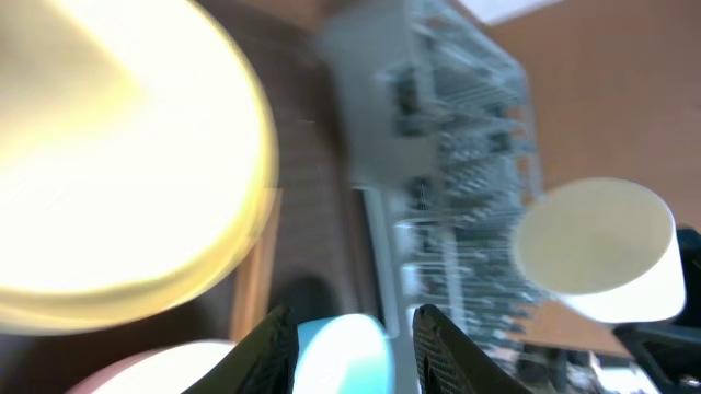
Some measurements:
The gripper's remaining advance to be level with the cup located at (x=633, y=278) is 7 cm.
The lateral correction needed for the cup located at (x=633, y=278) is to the right.
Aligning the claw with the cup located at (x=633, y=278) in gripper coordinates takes 14 cm to the right and 4 cm down.
